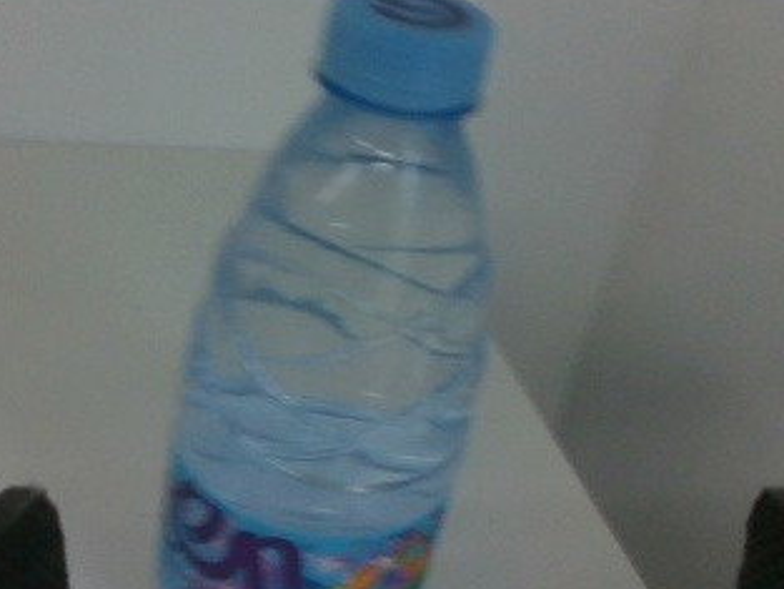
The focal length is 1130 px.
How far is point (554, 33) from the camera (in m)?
0.552
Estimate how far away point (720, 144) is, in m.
0.537
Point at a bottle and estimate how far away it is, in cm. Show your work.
Position in the image: (336, 337)
Endpoints: (198, 316), (479, 377)
Size in pixels = √((479 - 198)² + (377 - 316)²) = 288 px
Real size ≈ 6.1 cm
Depth = focal length · real size / size in pixels = 1130 · 6.1 / 288 = 23.9 cm
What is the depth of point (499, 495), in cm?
34.8
